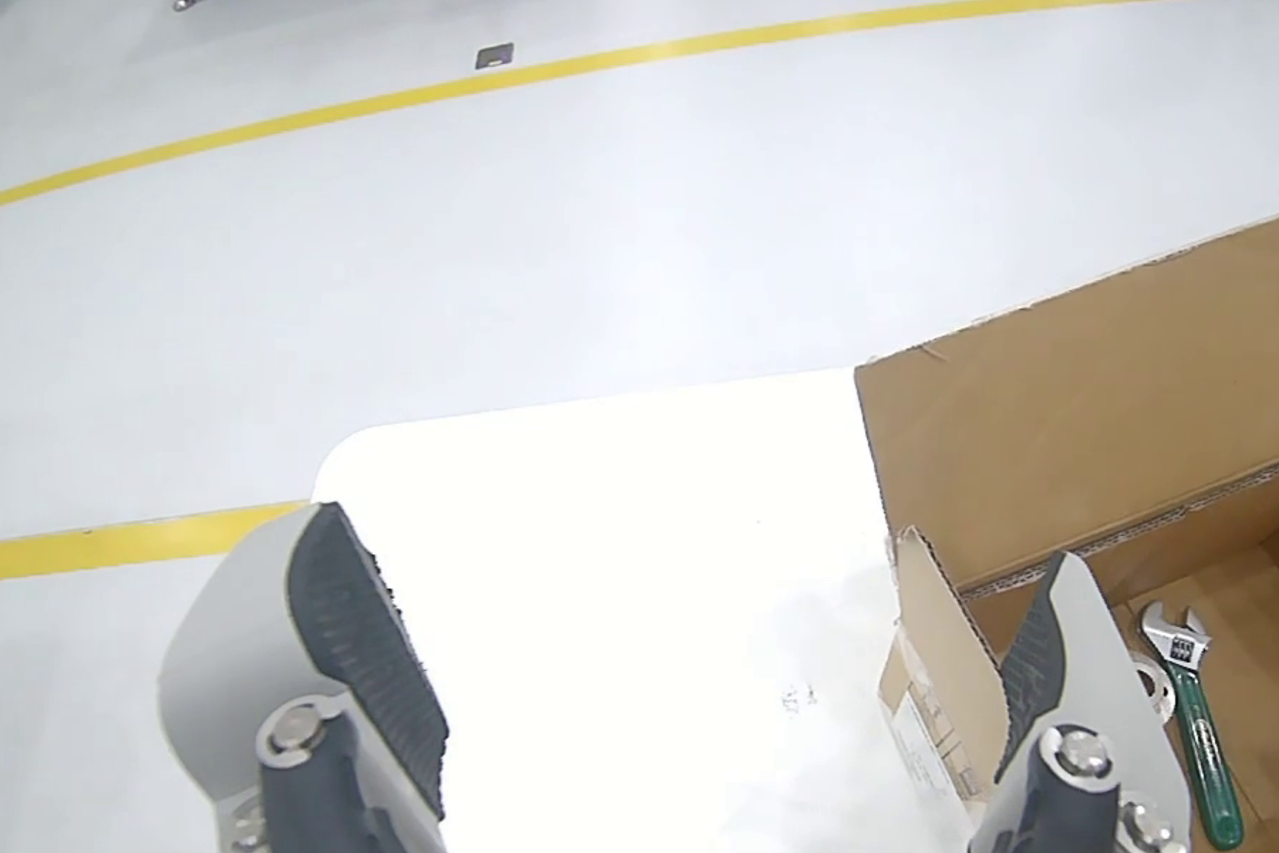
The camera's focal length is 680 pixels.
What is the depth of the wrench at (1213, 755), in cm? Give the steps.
True span ≈ 13.5 cm
Opposite edges: (1172, 624), (1240, 840)
Span in the image = √((1240 - 1172)² + (840 - 624)²) = 226 px
Depth = focal length × true span / span in the image = 680 × 13.5 / 226 = 40.6 cm
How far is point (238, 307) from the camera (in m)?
1.615
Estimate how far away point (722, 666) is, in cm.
48.3
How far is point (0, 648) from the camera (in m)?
1.263
